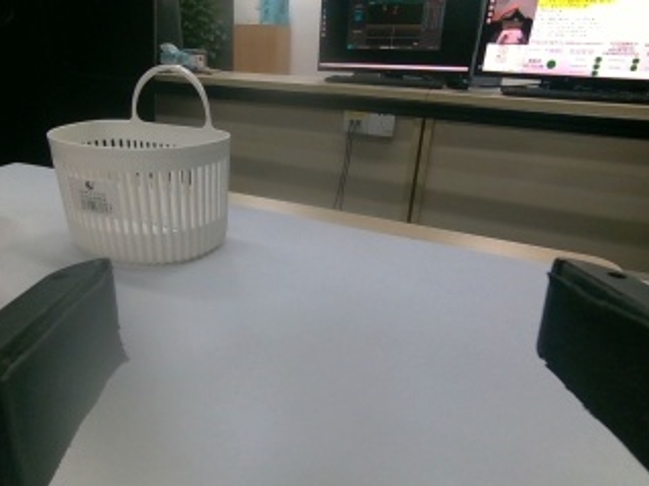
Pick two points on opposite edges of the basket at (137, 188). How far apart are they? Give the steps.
Physical size ≈ 14.3 cm
Edges: (60, 188), (229, 150)
Apparent size = √((229 − 60)² + (188 − 150)²) = 173 px
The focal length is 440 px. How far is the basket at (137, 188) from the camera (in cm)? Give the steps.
Distance = focal length × physical size ÷ apparent size = 440 × 14.3 ÷ 173 = 36.4 cm
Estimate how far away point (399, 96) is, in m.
1.407
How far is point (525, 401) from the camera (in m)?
0.239
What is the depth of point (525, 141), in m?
1.361
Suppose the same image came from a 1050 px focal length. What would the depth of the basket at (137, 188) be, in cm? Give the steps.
Distance = focal length × physical size ÷ apparent size = 1050 × 14.3 ÷ 173 = 86.8 cm
